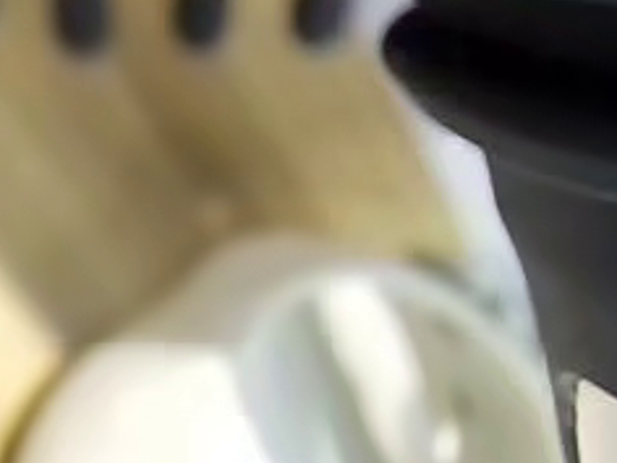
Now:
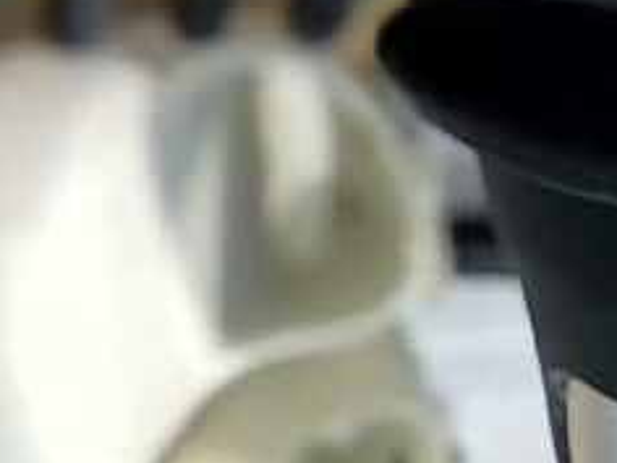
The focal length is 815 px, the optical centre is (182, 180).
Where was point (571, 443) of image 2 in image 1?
on the gripper
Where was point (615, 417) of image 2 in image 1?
on the gripper
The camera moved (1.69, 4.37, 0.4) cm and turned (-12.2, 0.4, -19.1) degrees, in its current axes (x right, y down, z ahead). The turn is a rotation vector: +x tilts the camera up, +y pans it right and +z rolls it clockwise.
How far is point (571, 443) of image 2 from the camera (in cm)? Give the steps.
In image 1: it moves with the camera, so can't triangulate
Estimated depth ≈ 11.3 cm
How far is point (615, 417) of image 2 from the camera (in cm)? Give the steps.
In image 1: it moves with the camera, so can't triangulate
Estimated depth ≈ 10.2 cm
